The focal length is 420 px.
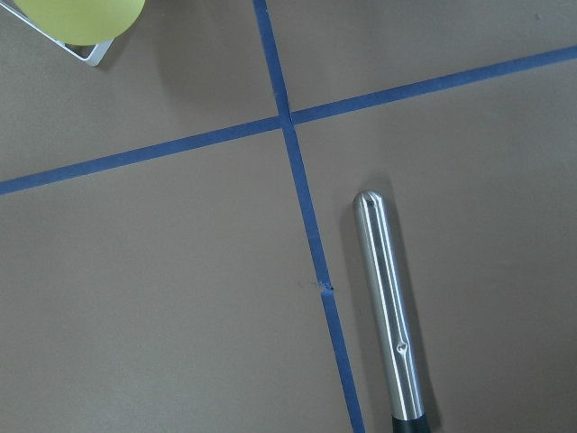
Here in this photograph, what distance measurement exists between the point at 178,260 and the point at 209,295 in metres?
0.038

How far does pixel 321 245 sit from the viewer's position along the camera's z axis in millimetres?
332

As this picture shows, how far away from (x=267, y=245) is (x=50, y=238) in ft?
0.566

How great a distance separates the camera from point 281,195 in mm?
330

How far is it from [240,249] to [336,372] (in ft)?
0.411

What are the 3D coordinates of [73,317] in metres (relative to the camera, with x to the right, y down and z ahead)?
(-0.173, 0.079, 0.337)

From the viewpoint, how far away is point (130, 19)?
0.246 m

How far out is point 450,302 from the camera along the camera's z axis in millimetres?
333

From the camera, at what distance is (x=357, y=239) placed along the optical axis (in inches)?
13.03

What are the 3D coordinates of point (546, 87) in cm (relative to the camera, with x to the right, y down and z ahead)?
(20.0, -10.1, 32.3)

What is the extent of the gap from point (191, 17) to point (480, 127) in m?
0.239

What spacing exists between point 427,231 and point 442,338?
0.285 ft

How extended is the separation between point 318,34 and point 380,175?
118mm

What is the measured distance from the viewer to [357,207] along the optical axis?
322 mm

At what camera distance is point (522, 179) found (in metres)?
0.327

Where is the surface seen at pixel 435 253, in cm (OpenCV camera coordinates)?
(11.6, 2.7, 33.1)

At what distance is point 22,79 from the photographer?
1.073 ft

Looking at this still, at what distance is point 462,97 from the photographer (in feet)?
1.064
